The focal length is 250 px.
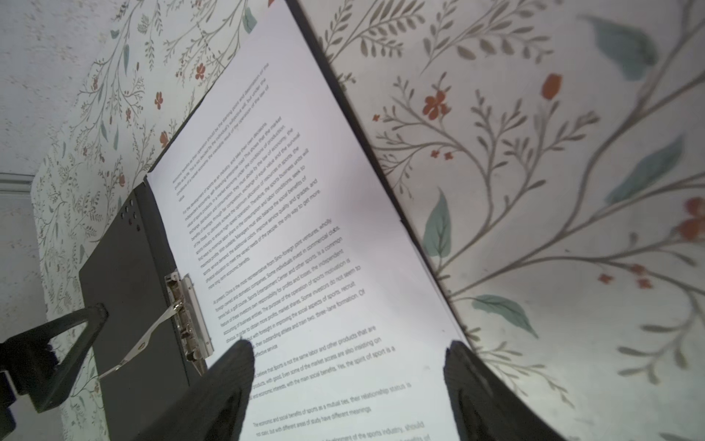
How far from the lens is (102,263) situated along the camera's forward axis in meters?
0.324

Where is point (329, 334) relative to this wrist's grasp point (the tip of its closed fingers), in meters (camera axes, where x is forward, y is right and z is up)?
(0.061, -0.012, -0.020)

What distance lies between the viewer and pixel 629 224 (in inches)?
3.69

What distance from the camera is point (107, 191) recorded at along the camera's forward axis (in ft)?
1.061

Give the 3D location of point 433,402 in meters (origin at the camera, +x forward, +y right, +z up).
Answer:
(0.127, 0.043, -0.091)

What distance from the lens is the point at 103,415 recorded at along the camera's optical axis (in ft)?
1.120

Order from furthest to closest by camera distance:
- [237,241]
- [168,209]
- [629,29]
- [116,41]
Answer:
[116,41] → [168,209] → [237,241] → [629,29]

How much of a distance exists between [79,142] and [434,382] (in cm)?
53.8

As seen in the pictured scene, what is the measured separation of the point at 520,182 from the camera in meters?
0.110

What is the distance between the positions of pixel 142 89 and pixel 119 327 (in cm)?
26.6

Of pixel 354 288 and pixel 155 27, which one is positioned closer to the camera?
pixel 354 288

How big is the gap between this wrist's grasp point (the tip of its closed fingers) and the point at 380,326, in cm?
4.9

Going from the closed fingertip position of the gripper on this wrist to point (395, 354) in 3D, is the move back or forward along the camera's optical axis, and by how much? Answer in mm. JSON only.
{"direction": "forward", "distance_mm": 41}

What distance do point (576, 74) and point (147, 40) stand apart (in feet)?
1.220

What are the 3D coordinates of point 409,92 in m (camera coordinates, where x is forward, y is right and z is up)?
(0.132, 0.031, 0.062)

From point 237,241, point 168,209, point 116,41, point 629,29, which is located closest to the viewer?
point 629,29

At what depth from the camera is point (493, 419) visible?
6.5cm

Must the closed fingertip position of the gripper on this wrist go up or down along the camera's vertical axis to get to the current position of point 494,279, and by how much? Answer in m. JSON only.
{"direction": "up", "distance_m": 0.022}

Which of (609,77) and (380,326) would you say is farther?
(380,326)

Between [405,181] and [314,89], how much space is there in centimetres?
8.3

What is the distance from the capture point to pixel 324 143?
155 millimetres

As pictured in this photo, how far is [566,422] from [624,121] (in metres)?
0.116

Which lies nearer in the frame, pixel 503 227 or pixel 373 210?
pixel 503 227

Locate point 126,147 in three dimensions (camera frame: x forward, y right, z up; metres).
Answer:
(0.294, -0.268, 0.076)

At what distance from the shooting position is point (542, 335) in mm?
107

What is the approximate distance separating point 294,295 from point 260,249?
4.2 centimetres

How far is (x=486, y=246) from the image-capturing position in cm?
11.7
